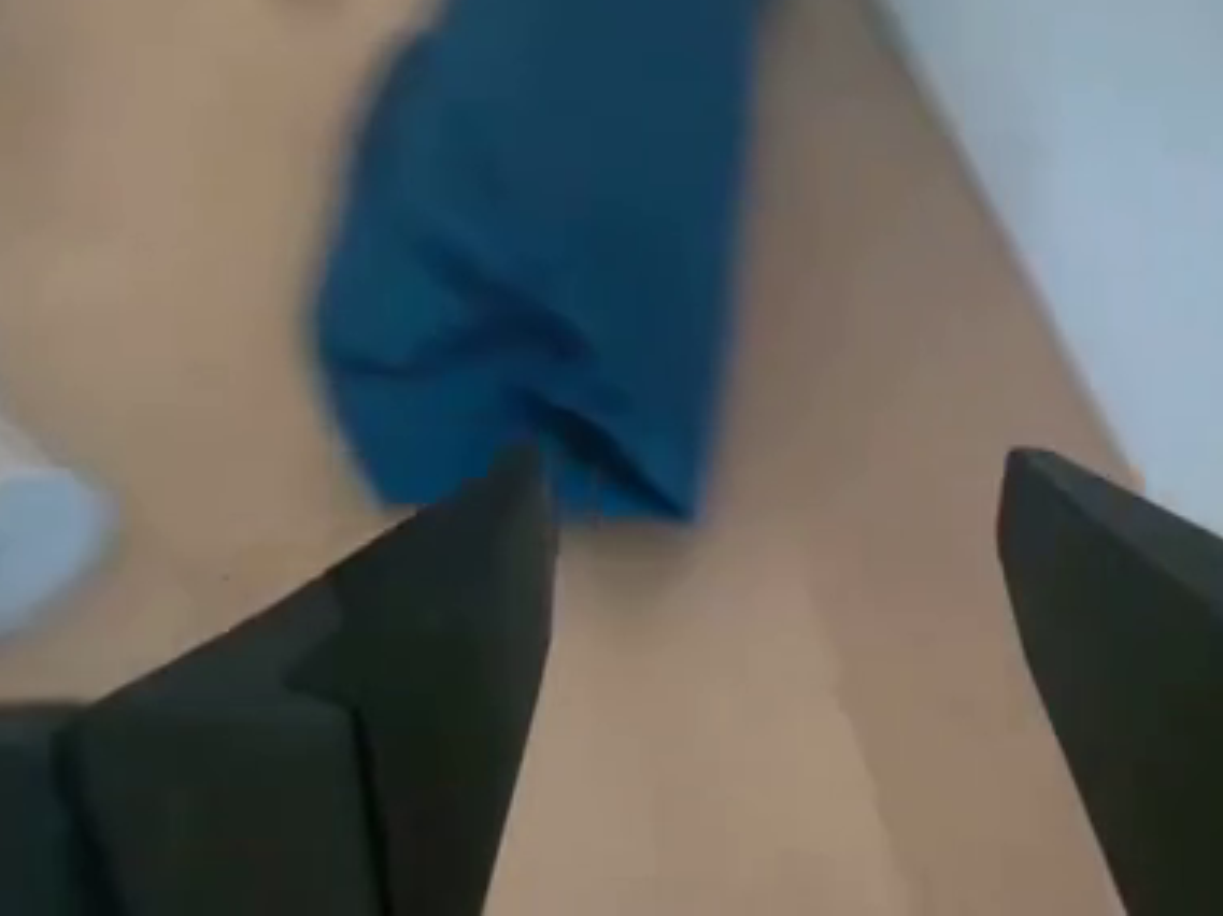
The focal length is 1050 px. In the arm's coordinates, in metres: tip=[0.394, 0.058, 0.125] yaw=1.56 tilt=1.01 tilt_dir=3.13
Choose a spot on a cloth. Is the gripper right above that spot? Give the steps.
Cloth: at (524, 285)
Going straight down, the gripper lands at: (743, 815)
Offset right in the image: about -0.044 m
Offset up in the image: about 0.083 m
Image right, in the arm's axes = (cos(yaw), sin(yaw)) = (cos(1.56), sin(1.56)) = (0.011, 1.000)
Image up, in the arm's axes = (-sin(yaw), cos(yaw)) = (-1.000, 0.011)
Move = offset right * image right + offset up * image up = -0.044 * (0.011, 1.000) + 0.083 * (-1.000, 0.011) = (-0.083, -0.043) m
New position = tip + move = (0.394, 0.058) + (-0.083, -0.043) = (0.311, 0.015) m
Length of the move = sqrt((-0.083)^2 + (-0.043)^2) = 0.093 m
Lined up (within 0.02 m)? 0.093 >= 0.02, so no
